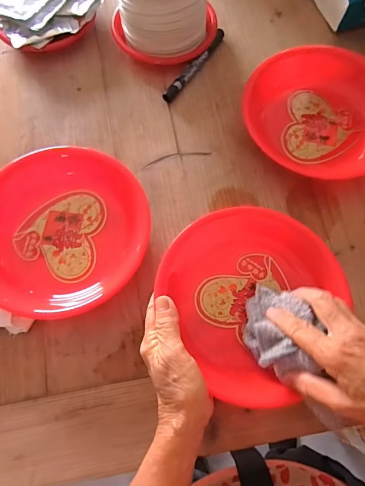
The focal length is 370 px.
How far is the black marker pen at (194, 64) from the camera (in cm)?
50.3
